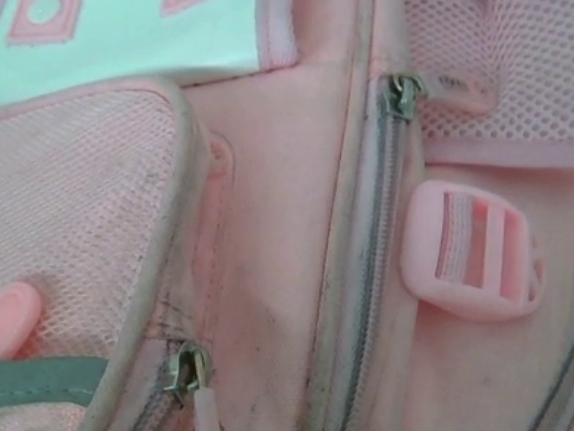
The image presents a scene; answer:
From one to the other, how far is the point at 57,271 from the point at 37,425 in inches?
1.42

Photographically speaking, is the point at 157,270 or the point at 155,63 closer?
the point at 157,270

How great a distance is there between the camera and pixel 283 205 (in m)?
0.138

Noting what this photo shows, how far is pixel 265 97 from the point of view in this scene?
0.152m

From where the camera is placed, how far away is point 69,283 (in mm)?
124

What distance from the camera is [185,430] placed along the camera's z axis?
0.112 m

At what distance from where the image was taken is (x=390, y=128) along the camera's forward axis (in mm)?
141

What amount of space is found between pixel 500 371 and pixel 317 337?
2.39 inches

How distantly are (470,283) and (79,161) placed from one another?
0.337 feet

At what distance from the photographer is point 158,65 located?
16.5cm

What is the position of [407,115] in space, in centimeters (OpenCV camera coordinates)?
(2.9, -2.4, 14.4)

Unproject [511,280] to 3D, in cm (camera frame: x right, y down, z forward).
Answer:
(5.6, 1.7, 14.8)

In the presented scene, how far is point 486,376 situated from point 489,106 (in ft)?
0.246

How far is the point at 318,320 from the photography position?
12.5 centimetres

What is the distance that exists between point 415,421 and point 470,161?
0.072 metres

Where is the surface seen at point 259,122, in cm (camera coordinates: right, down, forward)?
(-0.7, -2.4, 15.0)

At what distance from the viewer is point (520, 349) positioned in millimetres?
158

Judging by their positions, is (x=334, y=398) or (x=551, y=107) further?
(x=551, y=107)

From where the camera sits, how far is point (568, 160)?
0.163 meters

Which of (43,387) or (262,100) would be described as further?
(262,100)

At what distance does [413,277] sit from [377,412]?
0.033m
